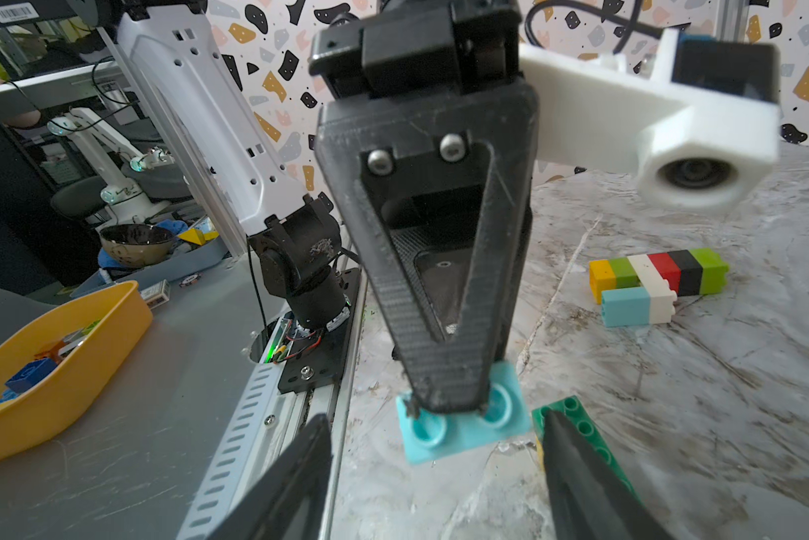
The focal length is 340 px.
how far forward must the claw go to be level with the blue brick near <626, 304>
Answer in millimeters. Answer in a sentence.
Only counting the approach direction, the blue brick near <626, 304> is forward of the fingertip plane by 193 millimeters.

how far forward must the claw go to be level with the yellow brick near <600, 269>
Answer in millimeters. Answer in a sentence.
Only counting the approach direction, the yellow brick near <600, 269> is forward of the fingertip plane by 242 millimeters.

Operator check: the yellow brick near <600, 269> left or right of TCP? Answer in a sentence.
Measured against the claw, the yellow brick near <600, 269> lies right.

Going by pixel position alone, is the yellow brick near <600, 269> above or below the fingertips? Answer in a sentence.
The yellow brick near <600, 269> appears above the fingertips in the photo.

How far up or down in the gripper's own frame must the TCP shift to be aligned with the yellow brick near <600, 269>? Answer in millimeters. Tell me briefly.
Shift 96 millimeters down.

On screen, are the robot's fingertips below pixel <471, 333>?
Yes.

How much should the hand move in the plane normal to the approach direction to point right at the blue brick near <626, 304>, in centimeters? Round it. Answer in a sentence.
It's 17 centimeters to the right and 10 centimeters down in the gripper's frame.

